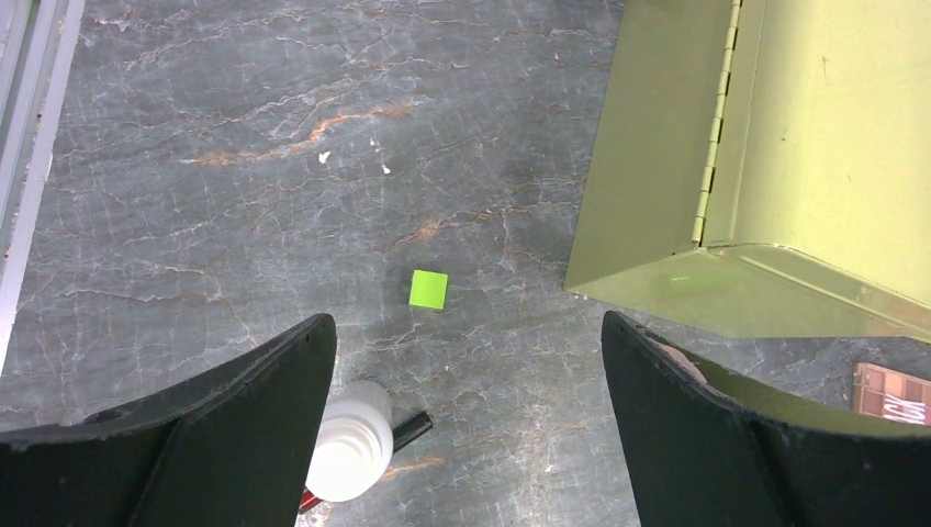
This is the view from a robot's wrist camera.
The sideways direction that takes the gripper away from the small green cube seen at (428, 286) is right.
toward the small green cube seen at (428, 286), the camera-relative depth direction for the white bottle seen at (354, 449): farther
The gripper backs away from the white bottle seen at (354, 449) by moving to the right.
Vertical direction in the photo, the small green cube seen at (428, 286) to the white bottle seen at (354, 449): down.
